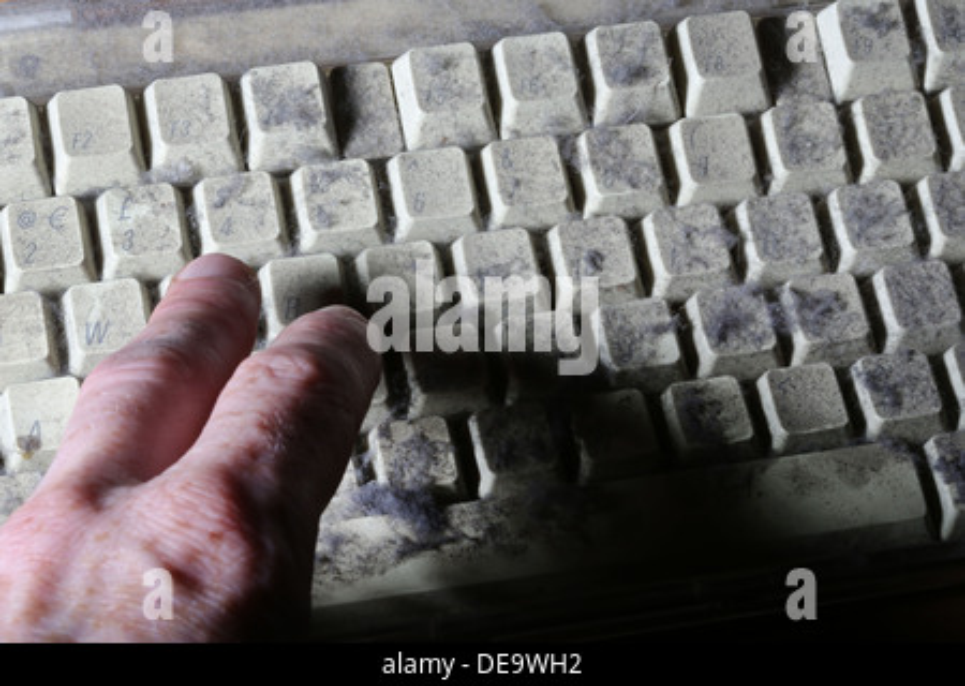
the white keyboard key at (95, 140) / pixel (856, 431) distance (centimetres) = 15.2
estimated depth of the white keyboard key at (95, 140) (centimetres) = 37.9
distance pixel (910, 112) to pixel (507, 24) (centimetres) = 7.9
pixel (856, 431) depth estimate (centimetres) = 38.8
